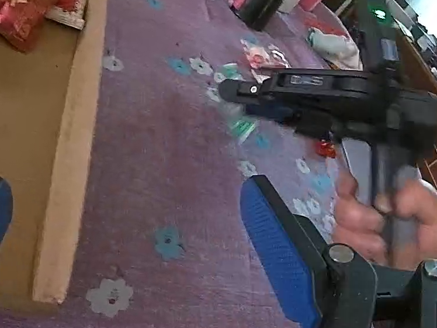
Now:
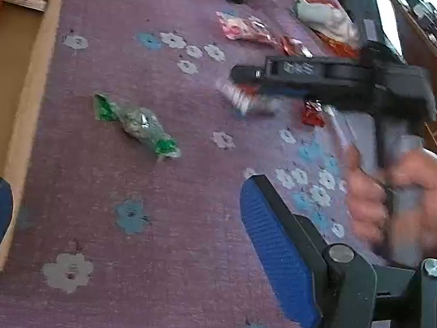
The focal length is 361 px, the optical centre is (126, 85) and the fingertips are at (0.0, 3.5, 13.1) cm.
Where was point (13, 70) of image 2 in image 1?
[53, 90]
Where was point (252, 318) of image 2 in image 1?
out of view
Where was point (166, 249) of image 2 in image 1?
[198, 274]
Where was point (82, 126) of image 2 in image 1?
[121, 152]
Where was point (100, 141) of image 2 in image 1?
[137, 167]
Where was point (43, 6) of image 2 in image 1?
[81, 24]
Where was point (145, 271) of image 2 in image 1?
[179, 296]
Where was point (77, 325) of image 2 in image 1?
out of view
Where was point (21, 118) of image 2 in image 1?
[64, 141]
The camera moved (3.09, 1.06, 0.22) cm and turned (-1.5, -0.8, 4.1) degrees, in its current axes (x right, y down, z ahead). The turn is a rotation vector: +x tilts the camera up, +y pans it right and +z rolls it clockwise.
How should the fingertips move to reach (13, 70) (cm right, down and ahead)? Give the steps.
In image 1: (53, 90)
Lens distortion: too large to triangulate
Estimated depth ≈ 23.2 cm
Right of the camera ≈ -7.5 cm
Down from the camera ≈ -1.0 cm
Offset = (right, down, depth) - fingertips = (-7.5, -1.0, 23.2) - (0.0, 3.5, 13.1) = (-7.5, -4.5, 10.1) cm
If I closed now, would that point be between the fingertips? no
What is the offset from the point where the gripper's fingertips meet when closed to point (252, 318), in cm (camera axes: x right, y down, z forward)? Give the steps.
In image 1: out of view, so can't triangulate
Estimated depth ≈ 17.8 cm
Right of the camera ≈ 7.7 cm
Down from the camera ≈ 14.4 cm
Offset = (right, down, depth) - fingertips = (7.7, 14.4, 17.8) - (0.0, 3.5, 13.1) = (7.7, 10.9, 4.7) cm
If I closed now, would that point be between the fingertips? no
